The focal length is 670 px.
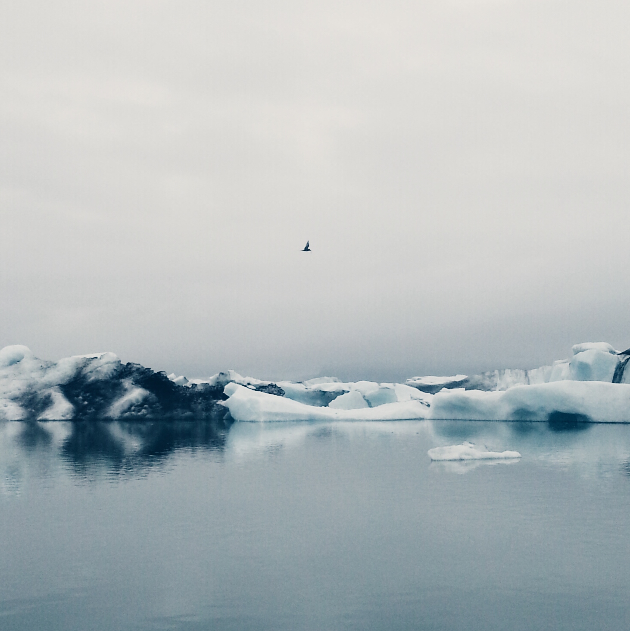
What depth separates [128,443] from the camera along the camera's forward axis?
112ft

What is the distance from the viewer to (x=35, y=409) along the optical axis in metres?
53.7

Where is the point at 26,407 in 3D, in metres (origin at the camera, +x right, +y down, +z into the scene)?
(-23.31, 7.61, 53.06)

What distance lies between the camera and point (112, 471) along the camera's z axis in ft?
69.7

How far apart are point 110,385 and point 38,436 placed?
1798 cm

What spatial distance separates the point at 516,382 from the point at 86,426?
40188 mm

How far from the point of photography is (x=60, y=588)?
332 inches

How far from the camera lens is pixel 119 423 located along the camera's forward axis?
191ft

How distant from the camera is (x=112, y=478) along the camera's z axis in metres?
19.4

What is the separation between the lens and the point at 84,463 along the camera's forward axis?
76.9ft

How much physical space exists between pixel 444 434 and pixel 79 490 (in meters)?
27.3

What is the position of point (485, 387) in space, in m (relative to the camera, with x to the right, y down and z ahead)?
(17.63, 7.72, 69.55)

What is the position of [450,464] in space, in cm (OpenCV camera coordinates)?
(455, 511, 2246)

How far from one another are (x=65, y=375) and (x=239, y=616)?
5114cm

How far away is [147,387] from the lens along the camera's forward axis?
57.0 m

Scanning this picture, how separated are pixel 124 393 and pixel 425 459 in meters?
37.5

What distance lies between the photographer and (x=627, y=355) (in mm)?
54239

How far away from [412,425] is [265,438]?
61.7 feet
